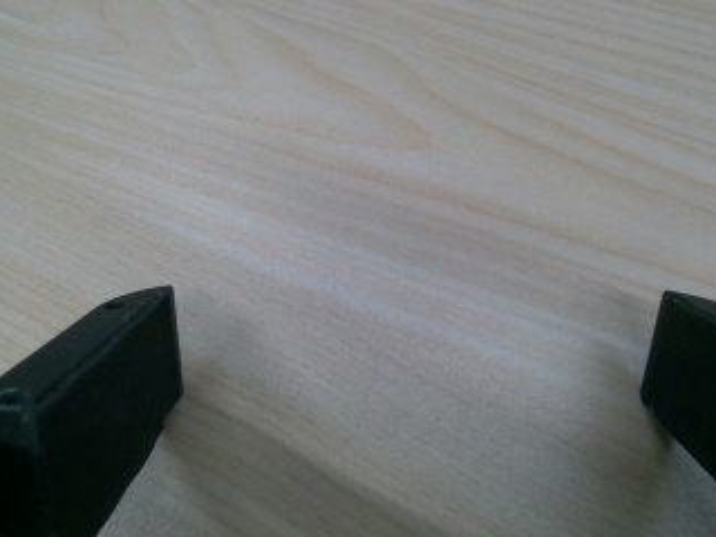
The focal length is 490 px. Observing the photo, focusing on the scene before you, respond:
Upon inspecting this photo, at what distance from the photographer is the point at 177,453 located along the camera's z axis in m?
0.093

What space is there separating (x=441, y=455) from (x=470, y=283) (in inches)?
1.47

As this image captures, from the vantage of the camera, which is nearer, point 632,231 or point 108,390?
point 108,390

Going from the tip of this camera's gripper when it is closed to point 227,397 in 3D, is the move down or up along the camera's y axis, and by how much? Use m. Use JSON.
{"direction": "down", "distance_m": 0.019}

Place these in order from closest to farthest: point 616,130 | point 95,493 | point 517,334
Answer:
point 95,493, point 517,334, point 616,130

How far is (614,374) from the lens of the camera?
0.326 ft

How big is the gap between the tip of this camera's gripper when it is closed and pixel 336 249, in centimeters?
1.8

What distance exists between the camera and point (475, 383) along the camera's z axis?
99mm

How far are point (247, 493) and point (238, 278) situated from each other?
44 mm

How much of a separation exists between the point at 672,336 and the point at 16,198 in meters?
0.144

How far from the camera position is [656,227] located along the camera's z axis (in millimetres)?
115

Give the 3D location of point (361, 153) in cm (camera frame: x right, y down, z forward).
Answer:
(0.1, -3.0, 12.5)

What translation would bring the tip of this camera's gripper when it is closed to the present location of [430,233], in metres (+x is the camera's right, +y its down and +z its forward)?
(0.007, -0.015, 0.002)

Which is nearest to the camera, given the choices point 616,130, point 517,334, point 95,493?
point 95,493

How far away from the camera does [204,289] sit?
0.108 metres

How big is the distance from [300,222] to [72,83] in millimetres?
82

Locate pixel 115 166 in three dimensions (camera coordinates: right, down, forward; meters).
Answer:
(-0.062, -0.026, 0.124)

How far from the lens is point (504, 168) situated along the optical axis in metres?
0.123

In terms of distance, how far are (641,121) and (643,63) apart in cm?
2.3

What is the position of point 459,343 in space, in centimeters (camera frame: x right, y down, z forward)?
(2.1, 1.6, 10.2)

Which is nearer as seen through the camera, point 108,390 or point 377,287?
point 108,390

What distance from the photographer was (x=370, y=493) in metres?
0.090

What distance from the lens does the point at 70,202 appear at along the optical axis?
0.119 meters

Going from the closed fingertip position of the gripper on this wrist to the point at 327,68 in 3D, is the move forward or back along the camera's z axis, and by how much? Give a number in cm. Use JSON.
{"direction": "forward", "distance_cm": 2.7}

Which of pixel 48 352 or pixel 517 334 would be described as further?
pixel 517 334

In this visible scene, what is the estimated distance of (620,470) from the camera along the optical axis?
91 mm

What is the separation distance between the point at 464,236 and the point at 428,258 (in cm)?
1.1
